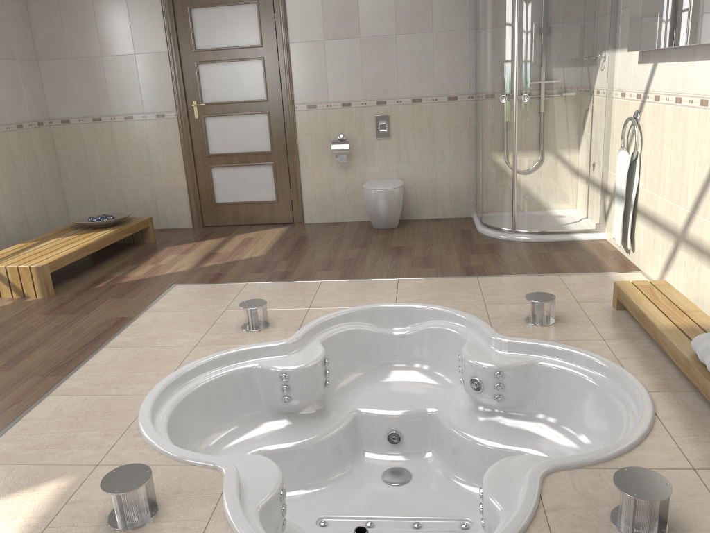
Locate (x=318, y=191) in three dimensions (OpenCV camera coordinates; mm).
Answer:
(-330, -676, 5575)

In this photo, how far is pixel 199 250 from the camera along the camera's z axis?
16.3 ft

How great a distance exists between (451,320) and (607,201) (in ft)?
6.27

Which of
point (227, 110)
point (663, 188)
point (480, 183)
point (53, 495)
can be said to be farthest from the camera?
point (227, 110)

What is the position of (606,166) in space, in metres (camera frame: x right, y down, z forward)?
(1.81, -0.72, 4.42)

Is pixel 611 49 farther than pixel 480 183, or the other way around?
pixel 480 183

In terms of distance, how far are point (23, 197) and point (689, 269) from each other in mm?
5016

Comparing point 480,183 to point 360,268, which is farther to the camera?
point 480,183

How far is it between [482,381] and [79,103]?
4.55 metres

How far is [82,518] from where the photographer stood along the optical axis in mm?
1902

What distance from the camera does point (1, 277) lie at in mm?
4045

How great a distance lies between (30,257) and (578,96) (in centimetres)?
394

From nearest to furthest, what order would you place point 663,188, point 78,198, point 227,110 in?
point 663,188
point 227,110
point 78,198

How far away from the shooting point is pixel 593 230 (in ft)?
15.0

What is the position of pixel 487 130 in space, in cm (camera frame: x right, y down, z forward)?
(101, -104, 470)

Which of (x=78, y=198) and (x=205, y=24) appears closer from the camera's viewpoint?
(x=205, y=24)

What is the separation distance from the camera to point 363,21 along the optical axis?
5.11 m

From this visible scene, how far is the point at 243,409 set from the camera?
9.91ft

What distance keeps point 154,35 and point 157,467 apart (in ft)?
14.1

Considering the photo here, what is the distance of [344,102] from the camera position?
532cm

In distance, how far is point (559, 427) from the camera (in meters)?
2.83

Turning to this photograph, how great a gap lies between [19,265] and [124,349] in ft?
4.63

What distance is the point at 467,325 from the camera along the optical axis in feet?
10.6
